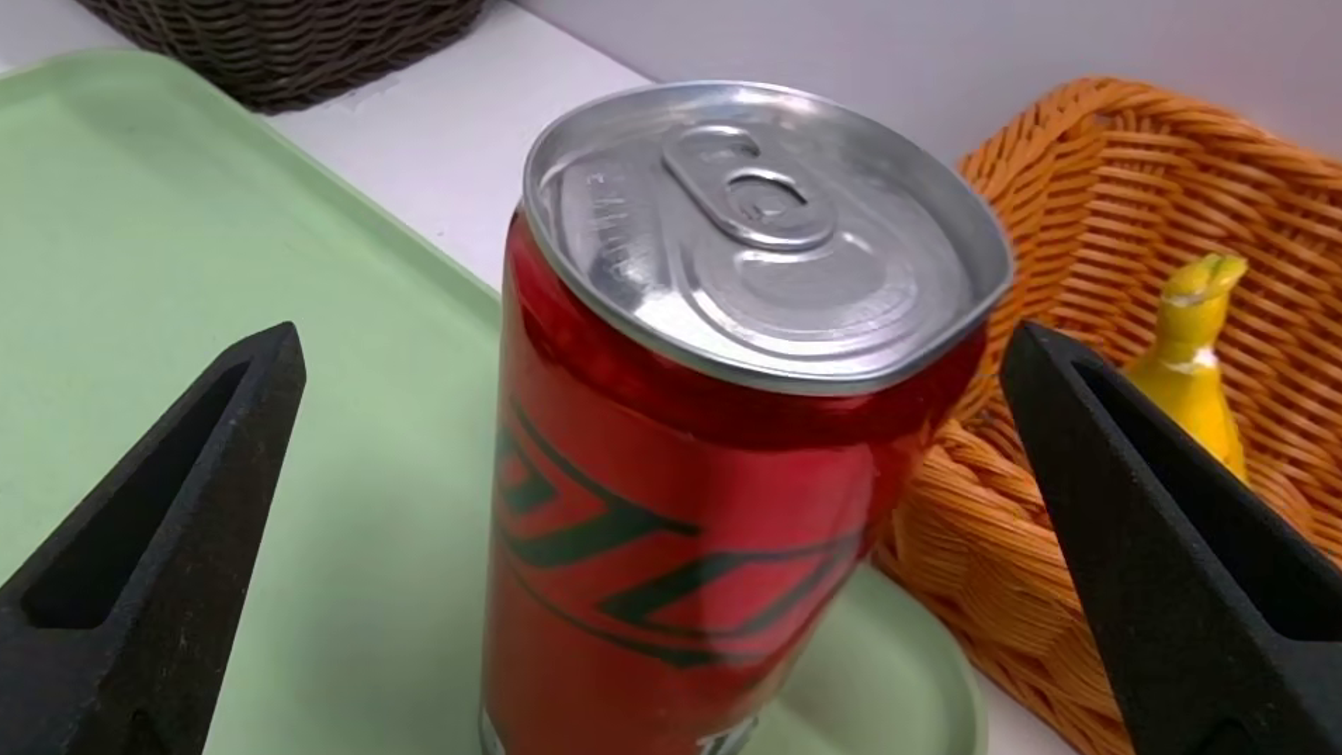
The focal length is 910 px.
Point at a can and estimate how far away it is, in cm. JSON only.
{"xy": [760, 260], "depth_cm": 9.8}
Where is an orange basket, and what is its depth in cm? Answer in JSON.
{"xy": [1129, 176], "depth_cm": 28.5}
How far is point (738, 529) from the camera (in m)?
0.103
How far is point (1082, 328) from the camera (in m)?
0.310
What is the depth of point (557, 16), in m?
0.442
